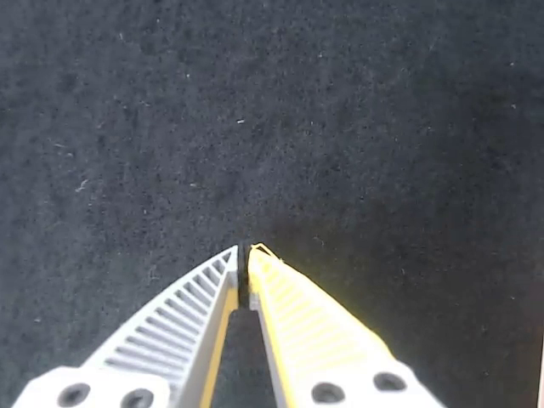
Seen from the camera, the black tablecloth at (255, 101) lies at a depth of 6 in.
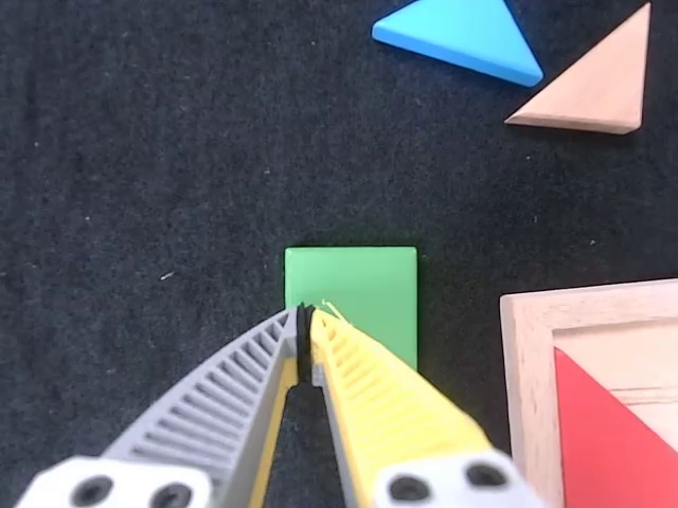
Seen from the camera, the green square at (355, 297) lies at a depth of 5 in.
